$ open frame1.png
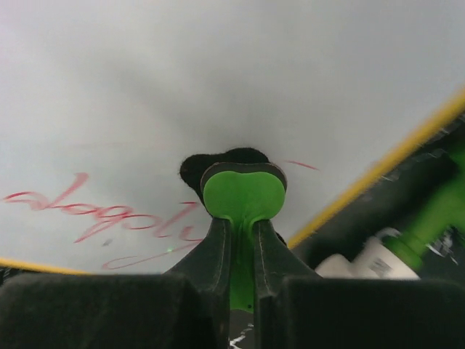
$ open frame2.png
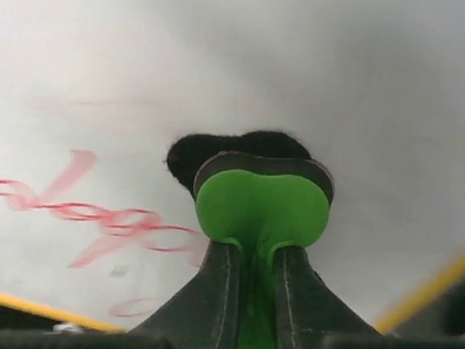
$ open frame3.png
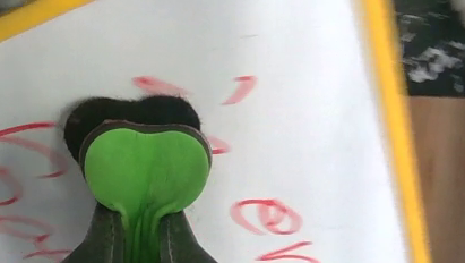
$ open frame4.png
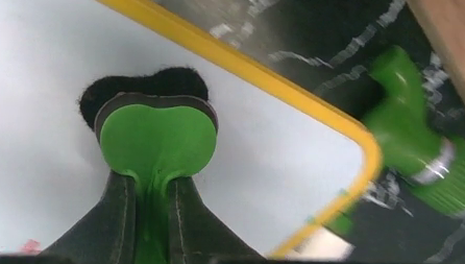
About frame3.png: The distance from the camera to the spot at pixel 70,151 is 142 mm.
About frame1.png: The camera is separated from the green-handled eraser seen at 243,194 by 124 mm.
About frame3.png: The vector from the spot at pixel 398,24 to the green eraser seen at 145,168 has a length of 377 mm.
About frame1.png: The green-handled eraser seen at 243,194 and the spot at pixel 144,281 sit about 91 mm from each other.
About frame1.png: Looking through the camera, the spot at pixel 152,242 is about 191 mm away.
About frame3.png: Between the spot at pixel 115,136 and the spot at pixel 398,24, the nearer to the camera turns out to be the spot at pixel 115,136.
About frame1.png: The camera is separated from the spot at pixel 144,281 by 34 mm.
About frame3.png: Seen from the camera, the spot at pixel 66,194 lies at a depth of 153 mm.
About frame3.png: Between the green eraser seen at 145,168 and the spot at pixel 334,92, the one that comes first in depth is the green eraser seen at 145,168.
